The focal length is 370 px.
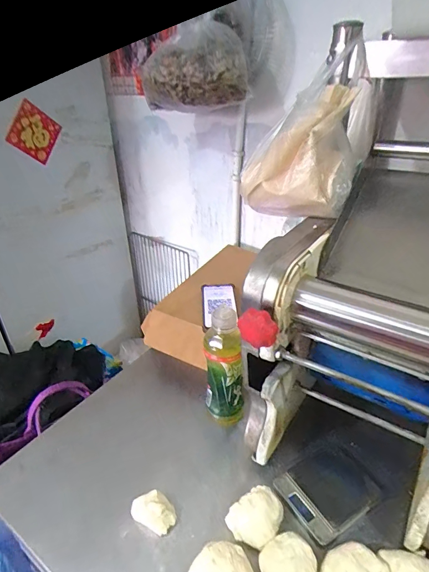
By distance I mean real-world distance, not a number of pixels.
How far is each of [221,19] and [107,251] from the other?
773 millimetres

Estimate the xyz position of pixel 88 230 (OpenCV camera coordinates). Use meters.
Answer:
(-0.396, -0.174, 1.157)

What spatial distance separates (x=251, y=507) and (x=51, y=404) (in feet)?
1.993

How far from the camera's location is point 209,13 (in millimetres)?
866

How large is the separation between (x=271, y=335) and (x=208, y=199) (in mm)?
782

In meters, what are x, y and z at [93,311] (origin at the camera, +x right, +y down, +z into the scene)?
(-0.462, 0.096, 1.400)

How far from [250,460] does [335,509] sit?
138mm

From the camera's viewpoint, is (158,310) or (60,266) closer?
(158,310)

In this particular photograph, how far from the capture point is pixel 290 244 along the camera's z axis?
0.473 m

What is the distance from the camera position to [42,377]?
1.042 metres

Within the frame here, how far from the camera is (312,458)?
1.917 feet

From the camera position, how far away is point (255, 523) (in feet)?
1.618

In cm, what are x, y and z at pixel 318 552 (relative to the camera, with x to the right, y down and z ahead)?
(13.7, 34.9, 48.1)

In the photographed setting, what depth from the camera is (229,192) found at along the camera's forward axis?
1.062 metres

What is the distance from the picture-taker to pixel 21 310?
1312mm

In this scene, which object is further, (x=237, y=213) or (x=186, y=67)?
(x=237, y=213)

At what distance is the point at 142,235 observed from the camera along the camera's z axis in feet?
4.381

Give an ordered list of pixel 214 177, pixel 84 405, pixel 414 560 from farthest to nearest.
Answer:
pixel 214 177, pixel 84 405, pixel 414 560

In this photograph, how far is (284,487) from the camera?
55.1cm

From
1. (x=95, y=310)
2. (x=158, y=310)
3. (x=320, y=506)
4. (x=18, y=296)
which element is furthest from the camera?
(x=95, y=310)

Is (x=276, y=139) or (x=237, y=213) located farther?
(x=237, y=213)

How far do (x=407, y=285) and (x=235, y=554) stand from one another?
41.2cm

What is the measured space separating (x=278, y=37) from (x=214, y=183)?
388 mm
